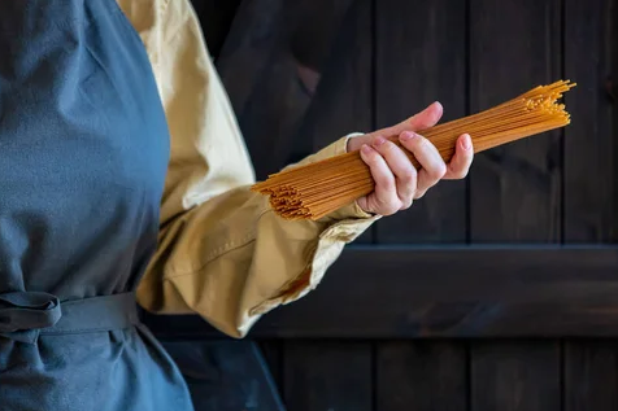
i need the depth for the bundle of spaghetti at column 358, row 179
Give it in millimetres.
1050 mm
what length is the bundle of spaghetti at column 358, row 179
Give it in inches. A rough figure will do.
10 in
